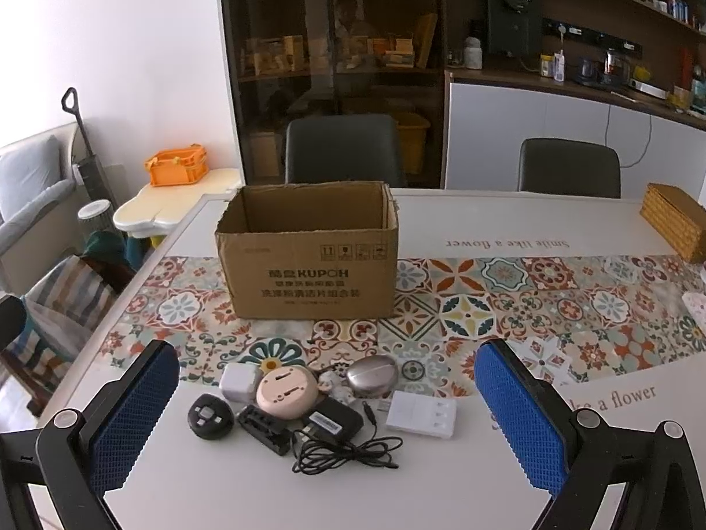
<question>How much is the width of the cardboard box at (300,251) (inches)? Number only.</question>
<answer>8.9</answer>
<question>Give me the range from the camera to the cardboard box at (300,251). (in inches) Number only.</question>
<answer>17.2</answer>
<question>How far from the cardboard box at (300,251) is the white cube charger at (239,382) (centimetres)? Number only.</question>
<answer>17.5</answer>
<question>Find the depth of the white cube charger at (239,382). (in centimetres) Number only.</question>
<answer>38.8</answer>
